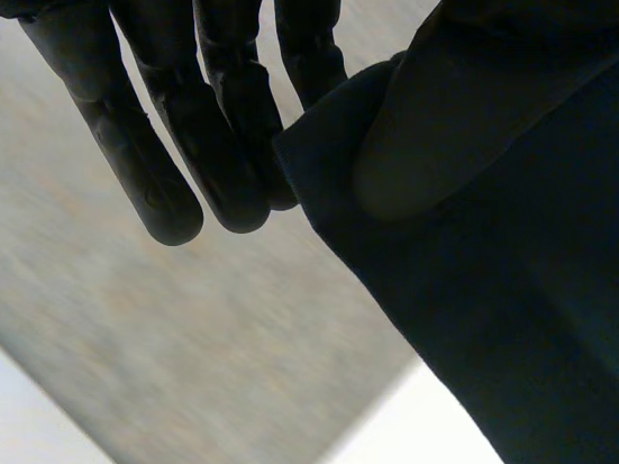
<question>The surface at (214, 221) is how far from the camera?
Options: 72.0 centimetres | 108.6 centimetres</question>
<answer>72.0 centimetres</answer>
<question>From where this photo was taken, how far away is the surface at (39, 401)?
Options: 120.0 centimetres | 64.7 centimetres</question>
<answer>64.7 centimetres</answer>
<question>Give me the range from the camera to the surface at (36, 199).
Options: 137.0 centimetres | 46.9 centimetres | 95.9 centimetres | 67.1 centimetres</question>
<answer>67.1 centimetres</answer>
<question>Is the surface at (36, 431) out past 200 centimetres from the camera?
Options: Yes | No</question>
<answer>No</answer>
